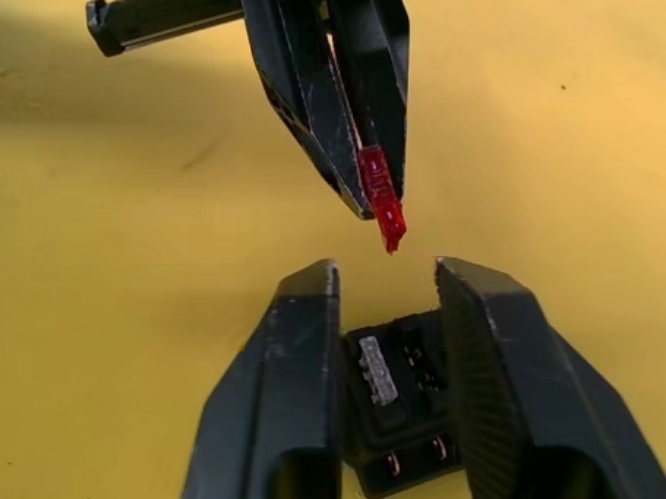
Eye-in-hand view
[request] distance from camera to the grey fuse at (378,369) in centimeters? Answer in JSON.
[reply] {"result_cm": 16.1}
[request] Does pixel (381,471) appear deeper in the image than pixel (520,308)? Answer in JSON.
[reply] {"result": true}
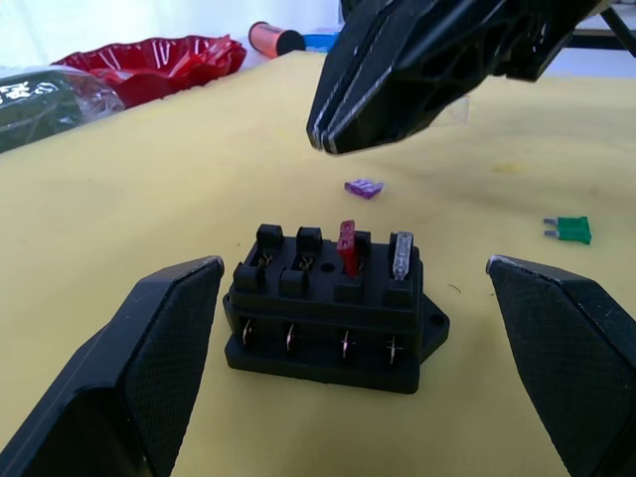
[request] distance from camera to the grey translucent fuse at (402,254) in centimeters? Answer in JSON.
[reply] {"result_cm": 12.8}
[request] Does the tiny purplish fuse at (365,188) appear deeper in the image than pixel (615,357)? Answer in JSON.
[reply] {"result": true}
